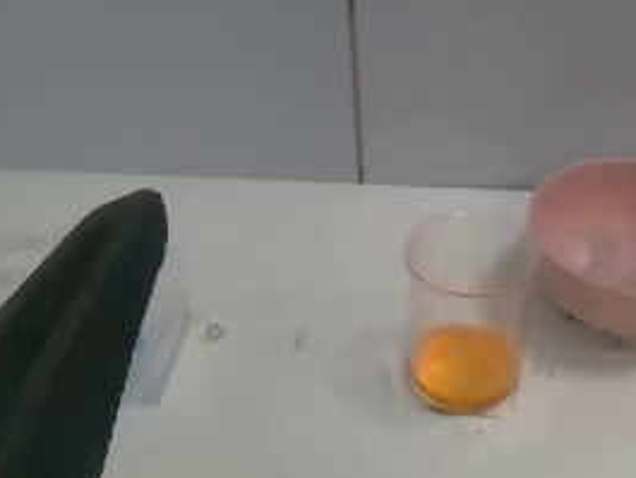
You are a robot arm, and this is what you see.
Q: i need the depth for pixel (147, 426)
In m, please.
A: 0.505
Q: Which object has the greater depth, pixel (366, 205) or pixel (78, 296)?
A: pixel (366, 205)
Q: Of pixel (399, 246) and pixel (188, 407), which one is farther from the camera?
A: pixel (399, 246)
Q: How far away from the viewer does pixel (555, 311) sit? In m, please.
A: 0.549
Q: depth from camera for pixel (238, 414)
In m, please.
A: 0.506
